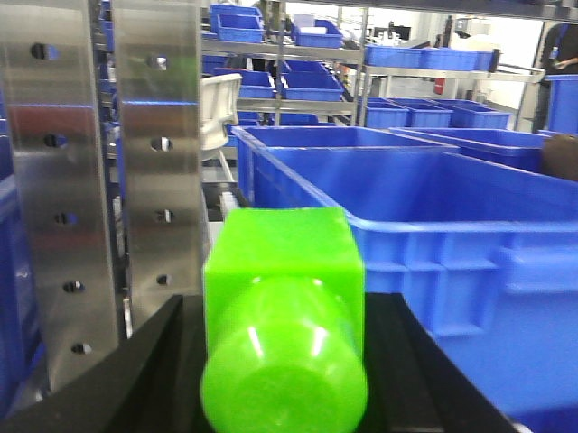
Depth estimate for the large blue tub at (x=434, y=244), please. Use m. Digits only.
0.301

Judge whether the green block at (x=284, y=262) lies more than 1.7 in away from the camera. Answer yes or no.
yes

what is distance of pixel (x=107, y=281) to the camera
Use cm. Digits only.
29.7

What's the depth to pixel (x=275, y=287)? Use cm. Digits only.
8.8

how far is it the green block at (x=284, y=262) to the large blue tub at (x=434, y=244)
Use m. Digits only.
0.235

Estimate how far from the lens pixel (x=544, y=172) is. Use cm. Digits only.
77.9

